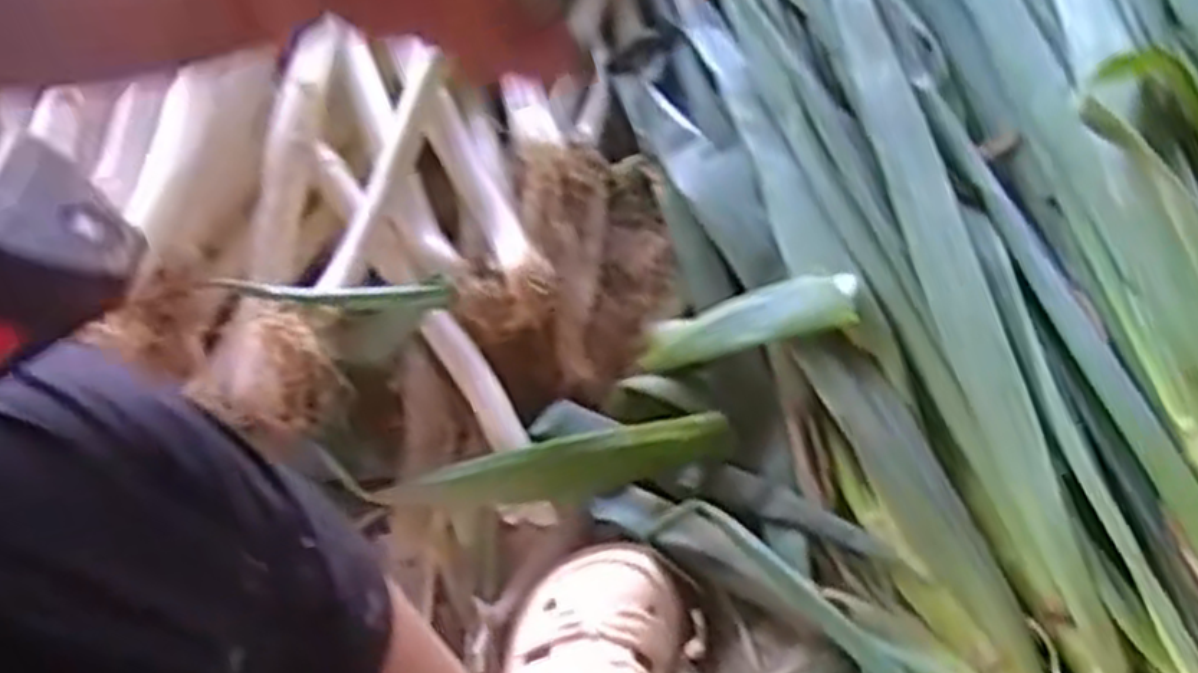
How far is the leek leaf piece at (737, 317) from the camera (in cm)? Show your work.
Opposite edges: (640, 355), (864, 298)
True size ≈ 14.5 cm
Apparent size = √((864 − 640)² + (355 − 298)²) = 231 px
Focal length ≈ 1070 px
Depth = focal length × true size ÷ apparent size = 1070 × 14.5 ÷ 231 = 67.2 cm
